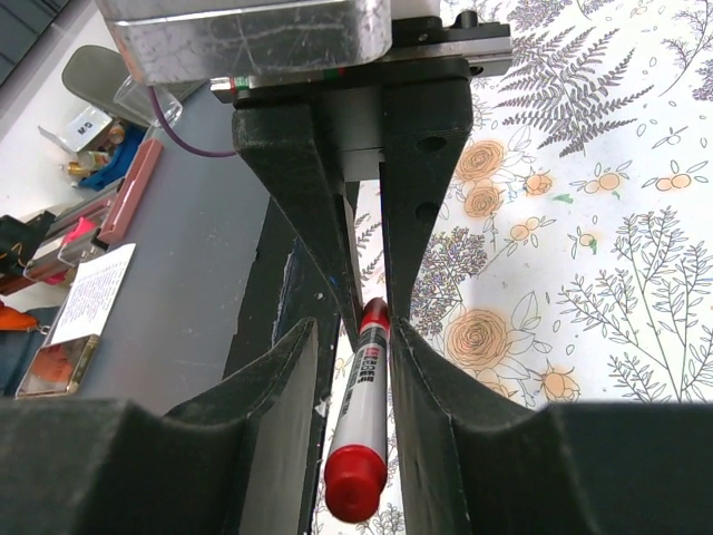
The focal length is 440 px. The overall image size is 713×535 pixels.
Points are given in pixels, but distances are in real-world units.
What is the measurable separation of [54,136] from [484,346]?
240.3 centimetres

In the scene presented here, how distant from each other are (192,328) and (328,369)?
19.7cm

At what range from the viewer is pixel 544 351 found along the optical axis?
0.800 feet

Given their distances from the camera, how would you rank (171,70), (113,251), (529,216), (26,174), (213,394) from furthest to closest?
1. (26,174)
2. (113,251)
3. (529,216)
4. (213,394)
5. (171,70)

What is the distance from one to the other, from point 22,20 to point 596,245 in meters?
2.744

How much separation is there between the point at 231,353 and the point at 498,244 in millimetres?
251

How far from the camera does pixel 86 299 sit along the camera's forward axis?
64.4 cm

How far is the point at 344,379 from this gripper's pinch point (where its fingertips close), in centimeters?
17.2

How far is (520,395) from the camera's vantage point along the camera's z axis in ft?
0.788

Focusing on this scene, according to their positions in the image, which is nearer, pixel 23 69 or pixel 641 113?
pixel 641 113

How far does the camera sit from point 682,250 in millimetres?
229

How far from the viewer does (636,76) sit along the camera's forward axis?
29.6 centimetres

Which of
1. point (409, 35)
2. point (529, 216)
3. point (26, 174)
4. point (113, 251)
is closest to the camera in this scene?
point (409, 35)

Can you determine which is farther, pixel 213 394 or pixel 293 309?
pixel 293 309

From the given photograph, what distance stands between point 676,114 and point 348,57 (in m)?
0.292

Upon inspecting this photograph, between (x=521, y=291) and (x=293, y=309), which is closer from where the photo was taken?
(x=521, y=291)

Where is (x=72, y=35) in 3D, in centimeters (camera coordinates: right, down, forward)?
(-147.4, -123.1, 224.5)

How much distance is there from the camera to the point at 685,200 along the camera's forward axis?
240mm

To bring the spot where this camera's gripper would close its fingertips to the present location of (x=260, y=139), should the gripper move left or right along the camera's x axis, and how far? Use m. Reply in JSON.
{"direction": "left", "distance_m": 0.023}

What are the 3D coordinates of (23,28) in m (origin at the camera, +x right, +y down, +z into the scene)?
(-1.572, -1.151, 2.049)

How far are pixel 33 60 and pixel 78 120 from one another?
391mm

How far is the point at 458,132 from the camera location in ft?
0.359

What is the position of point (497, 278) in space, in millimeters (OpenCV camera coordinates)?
(91, 4, 282)

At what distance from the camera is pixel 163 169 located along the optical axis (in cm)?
73.6

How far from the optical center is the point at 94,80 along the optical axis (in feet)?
6.831

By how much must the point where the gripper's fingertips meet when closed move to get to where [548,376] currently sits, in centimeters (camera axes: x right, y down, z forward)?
(10.6, 3.7, 8.8)

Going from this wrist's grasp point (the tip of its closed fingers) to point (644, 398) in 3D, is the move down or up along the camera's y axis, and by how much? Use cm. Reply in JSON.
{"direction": "down", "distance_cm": 4.1}
